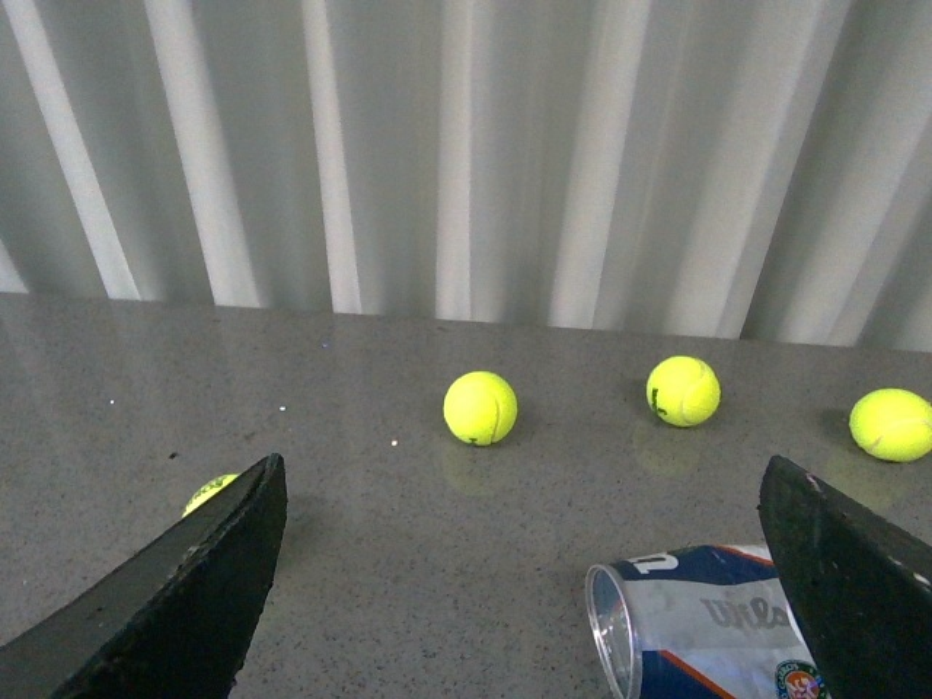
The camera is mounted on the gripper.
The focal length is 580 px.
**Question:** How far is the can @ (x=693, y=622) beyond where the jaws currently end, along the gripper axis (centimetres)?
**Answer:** 10.6

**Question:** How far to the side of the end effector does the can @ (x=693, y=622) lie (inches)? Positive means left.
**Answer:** -4.1

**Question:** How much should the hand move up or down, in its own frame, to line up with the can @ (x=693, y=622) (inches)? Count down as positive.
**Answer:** 7.4

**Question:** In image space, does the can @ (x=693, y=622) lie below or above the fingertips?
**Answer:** below

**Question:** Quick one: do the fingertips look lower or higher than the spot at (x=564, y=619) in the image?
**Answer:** higher

